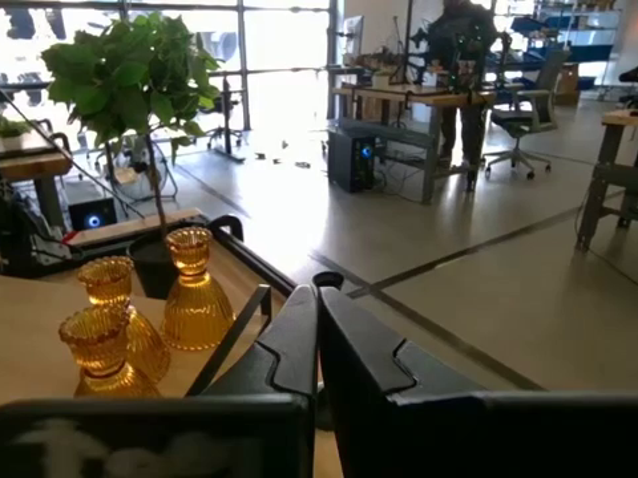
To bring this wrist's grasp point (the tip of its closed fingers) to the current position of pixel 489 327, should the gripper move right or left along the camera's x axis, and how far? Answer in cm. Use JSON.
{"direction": "right", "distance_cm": 80.1}

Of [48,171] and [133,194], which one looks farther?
[133,194]

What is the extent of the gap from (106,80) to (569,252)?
301.0 cm

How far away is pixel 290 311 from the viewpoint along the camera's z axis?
3.55 inches

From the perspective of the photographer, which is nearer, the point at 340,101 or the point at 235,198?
the point at 235,198

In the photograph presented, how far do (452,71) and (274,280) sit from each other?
3.321 metres

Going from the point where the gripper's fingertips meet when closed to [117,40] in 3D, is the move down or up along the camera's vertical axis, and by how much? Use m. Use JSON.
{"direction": "up", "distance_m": 0.253}

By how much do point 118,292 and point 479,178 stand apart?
4.326m

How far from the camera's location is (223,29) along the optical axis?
15.376ft

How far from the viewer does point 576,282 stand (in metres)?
2.532

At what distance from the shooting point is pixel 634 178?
259.4 centimetres

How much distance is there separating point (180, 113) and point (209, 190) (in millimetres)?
3509

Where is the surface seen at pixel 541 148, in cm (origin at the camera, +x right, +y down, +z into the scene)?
(248.6, -102.4, 506.9)

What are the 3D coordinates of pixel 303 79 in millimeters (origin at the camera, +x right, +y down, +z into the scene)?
(-190, -1905, 5166)

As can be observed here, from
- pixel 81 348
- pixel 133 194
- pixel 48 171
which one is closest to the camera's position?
pixel 81 348

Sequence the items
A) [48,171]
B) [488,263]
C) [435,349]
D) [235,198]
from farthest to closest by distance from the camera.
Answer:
[235,198] > [488,263] > [435,349] > [48,171]

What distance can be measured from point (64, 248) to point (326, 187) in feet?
10.733

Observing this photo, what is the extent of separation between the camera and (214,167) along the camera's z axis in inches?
182.86

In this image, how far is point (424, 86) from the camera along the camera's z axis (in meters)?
3.603

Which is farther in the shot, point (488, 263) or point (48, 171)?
point (488, 263)

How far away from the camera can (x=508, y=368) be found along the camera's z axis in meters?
1.864

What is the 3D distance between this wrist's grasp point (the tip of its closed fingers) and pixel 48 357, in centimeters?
33.5

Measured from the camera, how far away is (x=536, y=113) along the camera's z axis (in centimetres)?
412.9

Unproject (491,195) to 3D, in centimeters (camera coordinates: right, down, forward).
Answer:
(145.6, -36.9, 382.8)

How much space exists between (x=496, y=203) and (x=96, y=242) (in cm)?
338.8

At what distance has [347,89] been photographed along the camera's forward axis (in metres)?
3.939

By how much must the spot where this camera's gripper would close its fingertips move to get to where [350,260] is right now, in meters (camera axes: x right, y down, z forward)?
(0.185, 0.116, 2.608)
